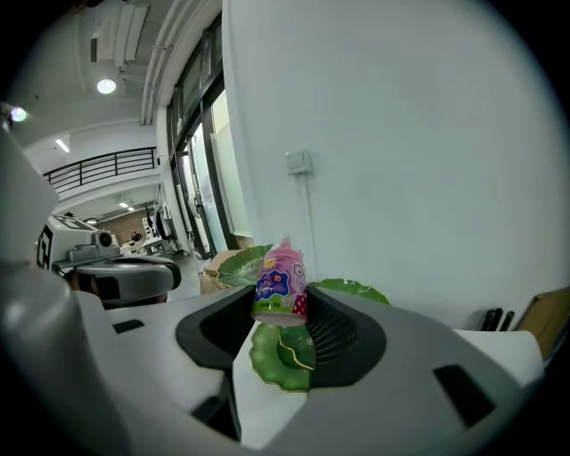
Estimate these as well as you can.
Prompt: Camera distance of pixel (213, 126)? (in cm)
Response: ~136.7 cm

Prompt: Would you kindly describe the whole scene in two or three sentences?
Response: A robot gripper with black-tipped jaws holds a small pink bottle with colourful cartoon decoration above a white surface, with green leaf-shaped dishes or mats nearby. A plain pale wall fills much of the view, with a small white fitting mounted on it. On the left, a bright indoor space with glass doors, ceiling lights and a railed upper level stretches into the background.

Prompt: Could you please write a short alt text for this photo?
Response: A robot gripper holds a pink, cartoon-decorated bottle above a white surface with green leaf-shaped items in a bright indoor space.

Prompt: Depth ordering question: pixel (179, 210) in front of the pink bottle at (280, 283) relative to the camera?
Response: No

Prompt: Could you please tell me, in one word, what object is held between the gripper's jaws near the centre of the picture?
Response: Bottle

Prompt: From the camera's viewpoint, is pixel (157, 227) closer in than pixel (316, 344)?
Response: No

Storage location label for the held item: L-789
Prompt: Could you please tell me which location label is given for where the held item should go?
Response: The held item should go to location L-789.

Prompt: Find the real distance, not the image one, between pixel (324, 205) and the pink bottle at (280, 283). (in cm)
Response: ~44.2 cm

